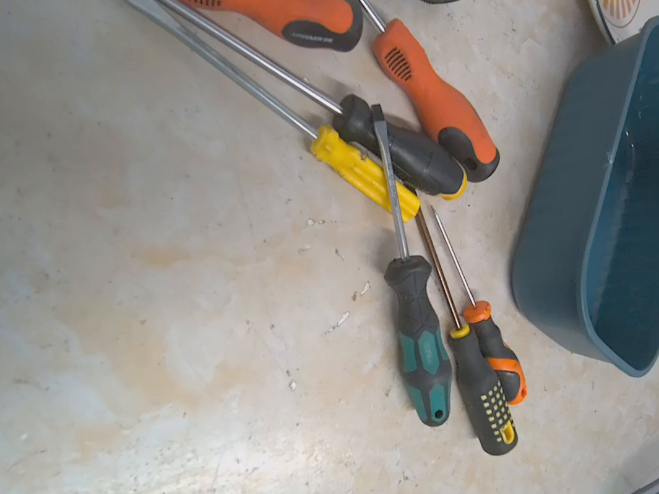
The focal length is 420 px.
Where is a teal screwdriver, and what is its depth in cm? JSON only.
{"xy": [407, 272], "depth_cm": 22.7}
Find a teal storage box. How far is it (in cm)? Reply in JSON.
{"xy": [642, 202], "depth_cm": 38.5}
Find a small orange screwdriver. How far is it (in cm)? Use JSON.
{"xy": [502, 359], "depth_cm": 28.3}
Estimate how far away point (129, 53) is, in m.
0.160
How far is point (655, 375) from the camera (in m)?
0.535
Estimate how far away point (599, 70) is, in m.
0.297
